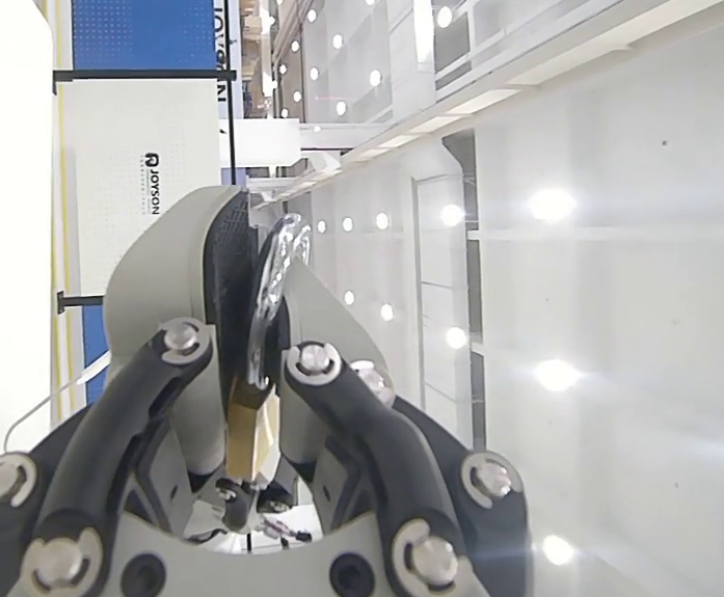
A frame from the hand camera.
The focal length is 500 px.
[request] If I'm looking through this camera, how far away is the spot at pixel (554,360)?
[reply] About 5.05 m from the camera.
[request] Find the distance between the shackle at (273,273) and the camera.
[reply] Estimated at 0.11 m.
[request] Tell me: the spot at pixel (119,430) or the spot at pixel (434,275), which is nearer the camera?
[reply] I'd say the spot at pixel (119,430).
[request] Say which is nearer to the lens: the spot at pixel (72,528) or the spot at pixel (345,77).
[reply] It's the spot at pixel (72,528).
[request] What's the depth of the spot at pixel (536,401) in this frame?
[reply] Close to 5.26 m.
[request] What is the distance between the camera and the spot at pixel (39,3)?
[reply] Around 2.31 m.
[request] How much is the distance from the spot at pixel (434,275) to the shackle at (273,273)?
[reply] Roughly 6.01 m in a straight line.
